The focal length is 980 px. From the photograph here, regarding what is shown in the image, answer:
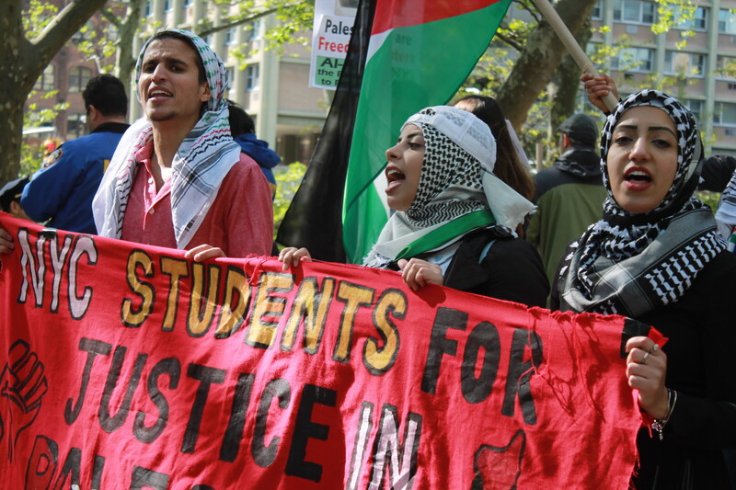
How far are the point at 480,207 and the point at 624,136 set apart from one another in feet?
2.21

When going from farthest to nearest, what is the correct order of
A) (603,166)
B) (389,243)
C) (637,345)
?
(389,243) → (603,166) → (637,345)

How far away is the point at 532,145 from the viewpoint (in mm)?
33125

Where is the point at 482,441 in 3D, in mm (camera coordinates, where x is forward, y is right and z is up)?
(2639, 310, -533)

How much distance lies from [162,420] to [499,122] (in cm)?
202

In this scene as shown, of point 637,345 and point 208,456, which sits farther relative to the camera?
point 208,456

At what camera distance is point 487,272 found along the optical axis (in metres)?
3.03

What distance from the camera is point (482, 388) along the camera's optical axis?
2.71 meters

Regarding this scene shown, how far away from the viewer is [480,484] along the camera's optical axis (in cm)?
260

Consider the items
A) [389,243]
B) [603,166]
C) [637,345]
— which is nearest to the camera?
[637,345]

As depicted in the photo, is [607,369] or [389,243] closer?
[607,369]

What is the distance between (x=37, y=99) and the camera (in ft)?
189

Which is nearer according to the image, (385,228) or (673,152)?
(673,152)

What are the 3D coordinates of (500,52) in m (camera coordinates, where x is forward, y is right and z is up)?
(22.11, 2.99, 4.36)

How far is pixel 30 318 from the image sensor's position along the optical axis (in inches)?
147

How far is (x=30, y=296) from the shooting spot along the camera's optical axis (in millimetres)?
3779

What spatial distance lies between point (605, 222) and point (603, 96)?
109cm

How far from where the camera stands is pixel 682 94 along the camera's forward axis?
37.8m

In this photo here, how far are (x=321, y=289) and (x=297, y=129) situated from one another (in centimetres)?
4585

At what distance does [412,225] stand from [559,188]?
9.00 ft

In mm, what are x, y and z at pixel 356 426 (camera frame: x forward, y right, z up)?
(2891, -34, -537)

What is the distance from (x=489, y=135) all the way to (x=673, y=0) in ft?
43.8

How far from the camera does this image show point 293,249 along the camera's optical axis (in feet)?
10.7
